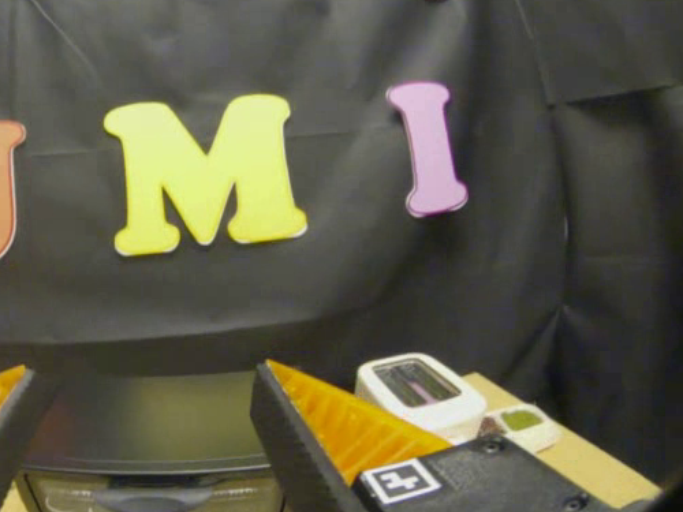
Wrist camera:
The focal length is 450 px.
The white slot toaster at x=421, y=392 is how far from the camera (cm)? 55.5cm
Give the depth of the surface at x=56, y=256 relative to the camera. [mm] 635mm
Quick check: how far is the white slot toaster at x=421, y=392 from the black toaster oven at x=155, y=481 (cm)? 34.4cm
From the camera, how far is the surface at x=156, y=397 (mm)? 471mm
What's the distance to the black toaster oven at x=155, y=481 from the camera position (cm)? 32.5cm
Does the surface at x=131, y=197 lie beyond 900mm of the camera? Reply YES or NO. NO
